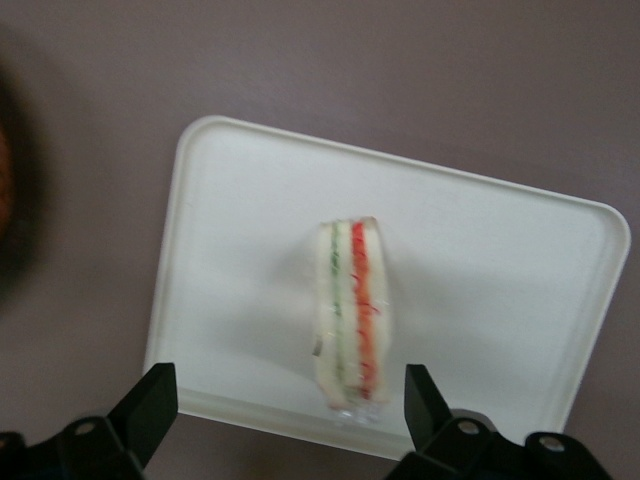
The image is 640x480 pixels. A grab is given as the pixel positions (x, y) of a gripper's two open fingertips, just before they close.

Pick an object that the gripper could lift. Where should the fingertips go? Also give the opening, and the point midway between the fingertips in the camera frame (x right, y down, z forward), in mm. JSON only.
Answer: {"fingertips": [[304, 317], [398, 314]], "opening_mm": 76, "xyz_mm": [23, 57, 314]}

